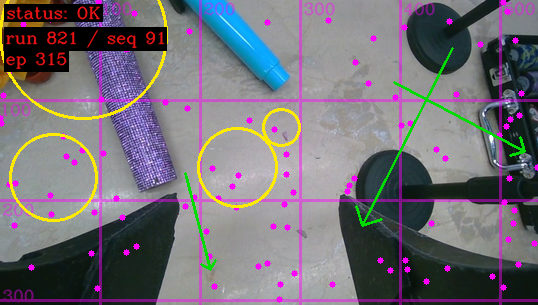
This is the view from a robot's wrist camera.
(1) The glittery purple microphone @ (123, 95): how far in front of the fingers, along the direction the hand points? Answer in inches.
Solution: 4.8
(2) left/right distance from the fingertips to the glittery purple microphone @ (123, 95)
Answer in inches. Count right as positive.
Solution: -5.0
